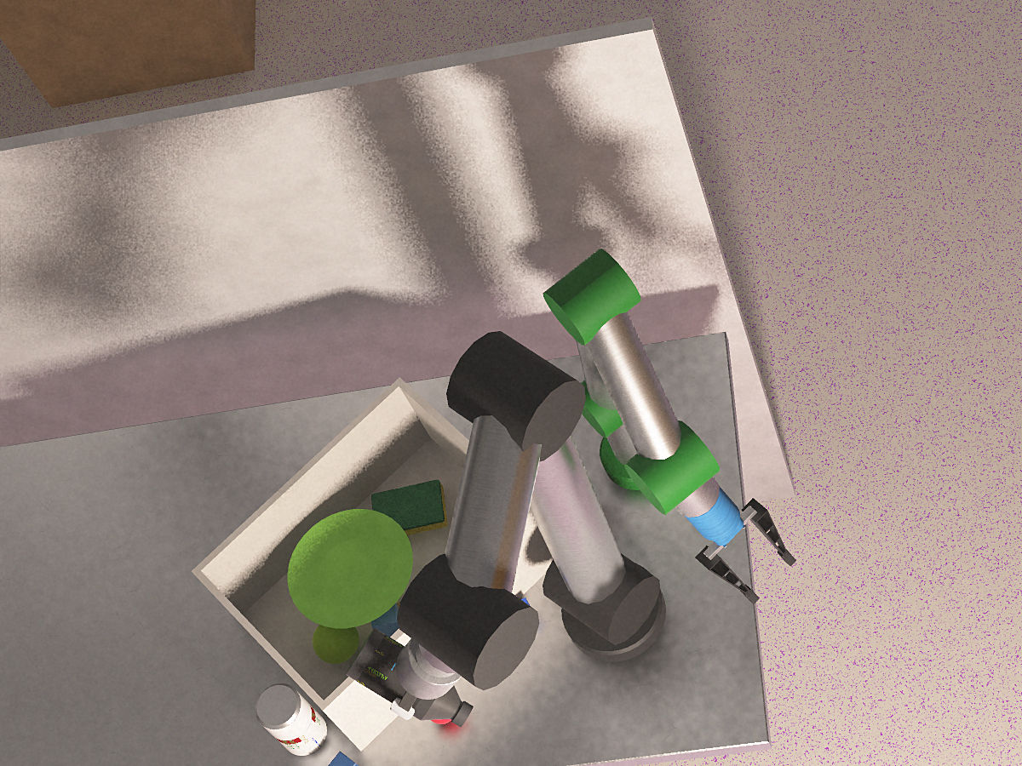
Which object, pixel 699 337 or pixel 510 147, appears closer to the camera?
pixel 510 147

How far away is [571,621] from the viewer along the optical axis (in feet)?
9.830

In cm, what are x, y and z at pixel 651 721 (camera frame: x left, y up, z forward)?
(-19.0, -45.8, 293.8)

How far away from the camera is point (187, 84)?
4.750 meters

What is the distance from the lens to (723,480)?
3.079 m

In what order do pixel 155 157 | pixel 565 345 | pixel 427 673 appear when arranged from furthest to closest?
pixel 565 345, pixel 155 157, pixel 427 673

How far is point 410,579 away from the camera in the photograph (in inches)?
122.95

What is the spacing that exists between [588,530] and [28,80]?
2603mm

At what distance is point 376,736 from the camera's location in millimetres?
3024

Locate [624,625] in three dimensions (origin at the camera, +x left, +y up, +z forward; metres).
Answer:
(-0.153, -0.326, 2.911)

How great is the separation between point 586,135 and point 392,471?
609 millimetres

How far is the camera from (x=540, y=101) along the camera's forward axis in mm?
2858

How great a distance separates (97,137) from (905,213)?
182.8 cm

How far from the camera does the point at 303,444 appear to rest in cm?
327.6

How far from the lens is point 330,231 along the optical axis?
310.9 cm

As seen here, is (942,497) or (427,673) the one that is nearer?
(427,673)

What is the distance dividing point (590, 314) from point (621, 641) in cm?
57.0
